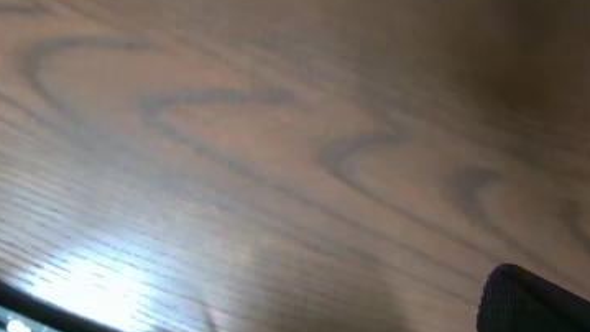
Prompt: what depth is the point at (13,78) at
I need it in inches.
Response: approximately 14.6 in

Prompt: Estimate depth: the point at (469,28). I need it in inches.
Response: approximately 15.9 in

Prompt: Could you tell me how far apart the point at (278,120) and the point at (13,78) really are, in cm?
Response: approximately 20.0 cm

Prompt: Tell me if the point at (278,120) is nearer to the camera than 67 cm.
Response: yes

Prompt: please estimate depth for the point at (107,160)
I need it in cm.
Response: approximately 37.7 cm

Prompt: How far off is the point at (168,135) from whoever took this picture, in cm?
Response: approximately 38.1 cm

